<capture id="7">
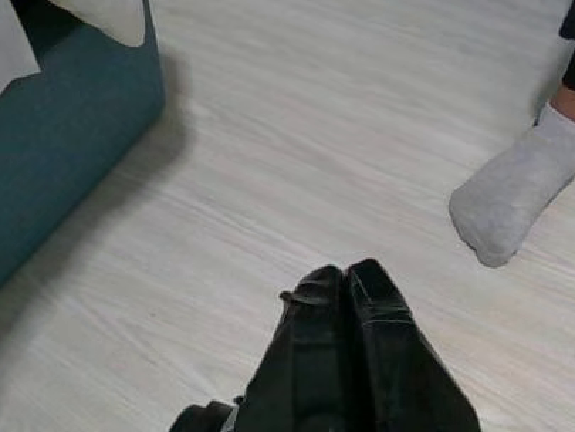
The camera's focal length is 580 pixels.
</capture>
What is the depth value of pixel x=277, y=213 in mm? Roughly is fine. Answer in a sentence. Seen from the camera, pixel x=277, y=213 lies at a depth of 656 millimetres.
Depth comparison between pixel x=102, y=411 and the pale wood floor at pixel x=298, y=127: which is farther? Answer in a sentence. Looking at pixel x=102, y=411 and the pale wood floor at pixel x=298, y=127, the one further back is the pale wood floor at pixel x=298, y=127.
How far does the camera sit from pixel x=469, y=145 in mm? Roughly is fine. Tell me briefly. The depth at pixel x=469, y=145 is 712 millimetres.
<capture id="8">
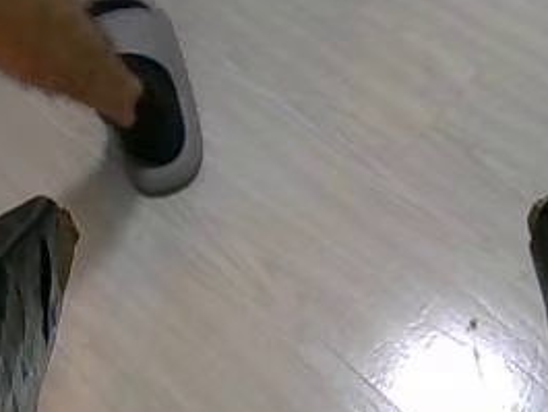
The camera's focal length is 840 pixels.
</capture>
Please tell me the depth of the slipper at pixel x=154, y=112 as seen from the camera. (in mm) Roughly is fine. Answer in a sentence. Seen from the camera, the slipper at pixel x=154, y=112 lies at a depth of 817 millimetres.
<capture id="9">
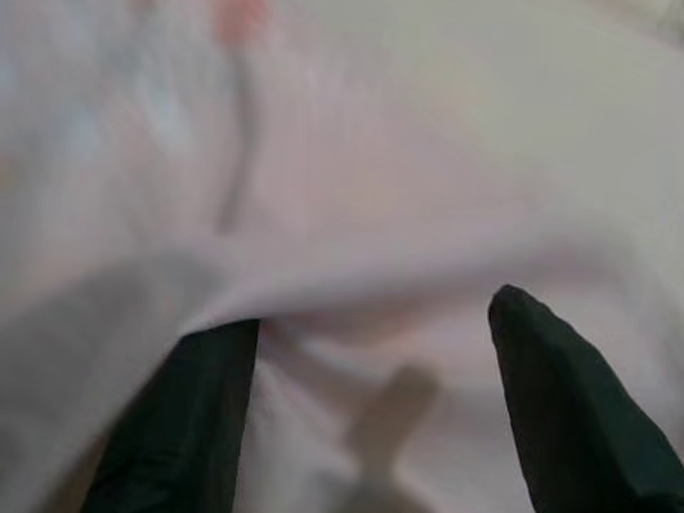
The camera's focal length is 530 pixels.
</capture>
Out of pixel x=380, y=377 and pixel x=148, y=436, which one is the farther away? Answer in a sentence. Between pixel x=380, y=377 and pixel x=148, y=436, the more distant from the lens is pixel x=380, y=377.
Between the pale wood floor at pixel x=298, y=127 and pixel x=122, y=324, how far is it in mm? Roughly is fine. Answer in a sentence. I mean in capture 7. The straight-line distance between pixel x=122, y=324 and the pale wood floor at pixel x=298, y=127 is 324 millimetres.
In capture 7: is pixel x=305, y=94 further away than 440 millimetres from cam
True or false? true
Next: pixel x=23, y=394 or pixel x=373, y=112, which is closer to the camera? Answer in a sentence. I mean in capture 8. Comparing pixel x=23, y=394 with pixel x=373, y=112, the nearer to the camera is pixel x=23, y=394.
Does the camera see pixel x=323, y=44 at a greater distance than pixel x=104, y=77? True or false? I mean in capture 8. true
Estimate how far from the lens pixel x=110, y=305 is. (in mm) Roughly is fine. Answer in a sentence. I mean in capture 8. Relative to the camera, pixel x=110, y=305 sits at a depth of 827 millimetres.
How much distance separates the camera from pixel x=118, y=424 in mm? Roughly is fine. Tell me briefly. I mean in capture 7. Pixel x=118, y=424 lies at roughly 518 millimetres from the camera.
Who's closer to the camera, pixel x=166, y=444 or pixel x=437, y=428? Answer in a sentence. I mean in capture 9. Of pixel x=166, y=444 and pixel x=437, y=428, the one in front from the camera's view is pixel x=166, y=444.
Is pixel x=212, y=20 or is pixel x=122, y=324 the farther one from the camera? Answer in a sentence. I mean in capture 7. Depth comparison of pixel x=212, y=20 and pixel x=122, y=324: the farther is pixel x=212, y=20.
